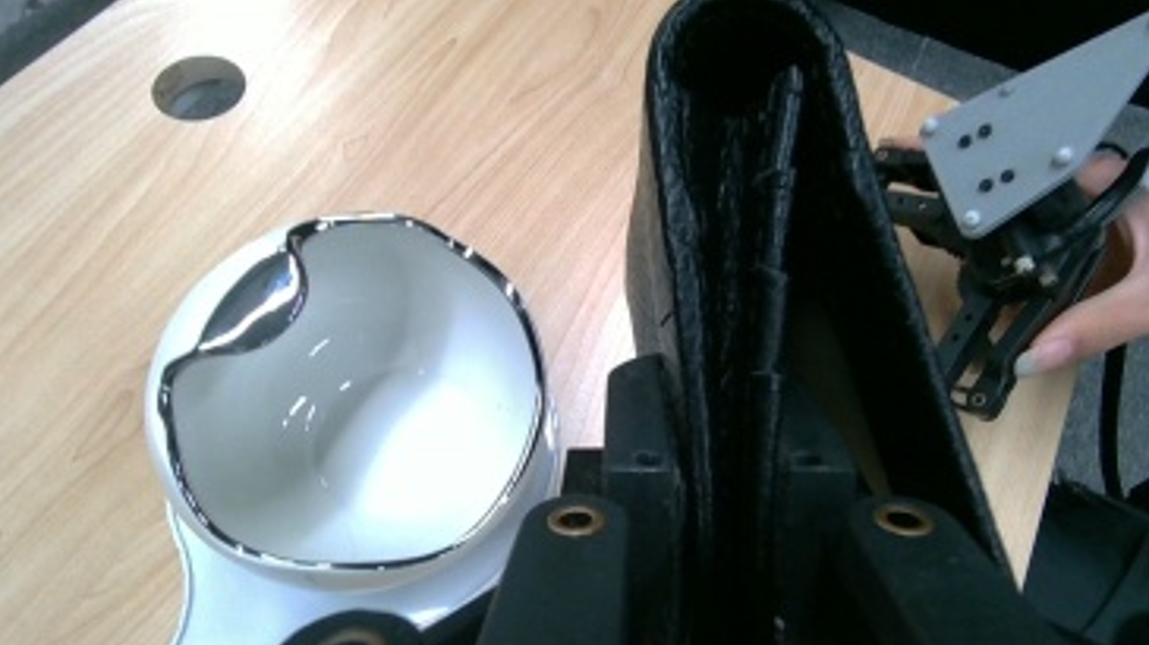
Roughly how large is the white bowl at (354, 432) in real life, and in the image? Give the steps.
Real size ≈ 12.2 cm
Opposite edges: (308, 225), (383, 582)
Size in the image = √((383 − 308)² + (582 − 225)²) = 365 px
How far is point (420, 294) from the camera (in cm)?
28.7
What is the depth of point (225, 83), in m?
0.39
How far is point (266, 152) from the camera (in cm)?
37.3
